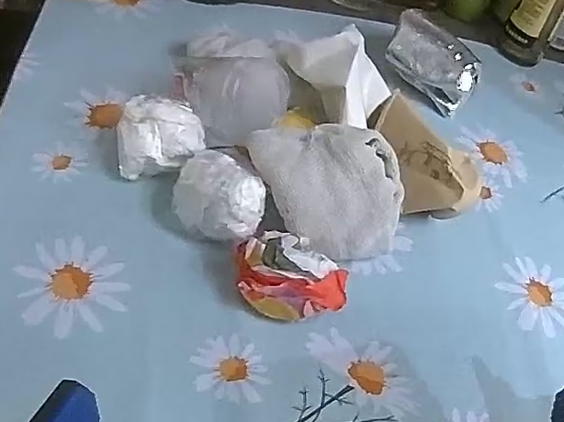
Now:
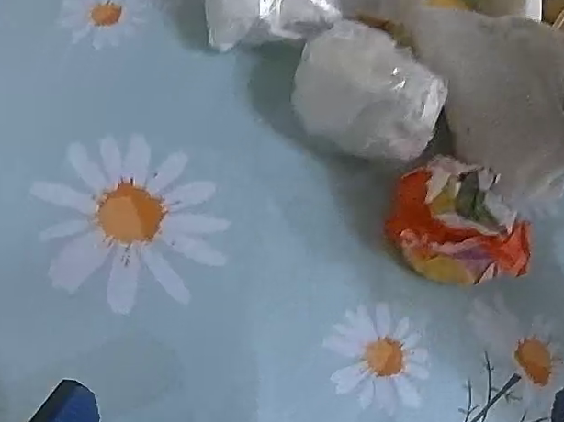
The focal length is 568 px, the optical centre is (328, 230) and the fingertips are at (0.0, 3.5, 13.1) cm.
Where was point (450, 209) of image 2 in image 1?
[259, 262]
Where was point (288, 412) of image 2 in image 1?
[166, 403]
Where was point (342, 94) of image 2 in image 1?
[195, 198]
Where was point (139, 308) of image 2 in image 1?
[72, 336]
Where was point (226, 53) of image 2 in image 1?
[135, 181]
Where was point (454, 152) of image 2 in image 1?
[285, 229]
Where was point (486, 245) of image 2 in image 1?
[297, 286]
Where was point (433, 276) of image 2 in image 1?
[269, 314]
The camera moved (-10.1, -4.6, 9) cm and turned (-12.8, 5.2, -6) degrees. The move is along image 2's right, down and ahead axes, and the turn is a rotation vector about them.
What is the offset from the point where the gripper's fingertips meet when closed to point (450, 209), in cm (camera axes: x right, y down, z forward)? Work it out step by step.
In image 1: (259, 262)
Lens distortion: small
Without the rotation = (259, 262) rotated by (12.8, -5.2, 6) degrees = (208, 123)
Parallax in x = 208 - 450 = -242 px
Pixels from centre = 208 - 328 = -120 px
Depth = (focal length · move right - pixels from centre · move ahead) / parallax = (568 · (-10.1) - (-120) · 9) / (-242) = (-5736.8 - (-1080)) / (-242) = -4656.8 / (-242) = 19.2 cm
Right of the camera = (x - centre x) · depth / focal length = (450 - 328) · 19.2 / 568 = 4.1 cm
Down from the camera = (y - centre y) · depth / focal length = (209 - 230) · 19.2 / 568 = -0.7 cm
Offset = (right, down, depth) - fingertips = (4.1, -0.7, 19.2) - (0.0, 3.5, 13.1) = (4.1, -4.2, 6.1) cm
Would the fingertips close on that exact spot? no
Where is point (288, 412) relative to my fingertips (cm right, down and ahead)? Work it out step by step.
In image 1: (166, 403)
Lens distortion: too large to triangulate
Depth by eye ≈ 18.1 cm
Right of the camera ≈ -1.3 cm
Down from the camera ≈ 6.0 cm
Offset = (right, down, depth) - fingertips = (-1.3, 6.0, 18.1) - (0.0, 3.5, 13.1) = (-1.3, 2.5, 5.0) cm
Would the fingertips close on that exact spot? no
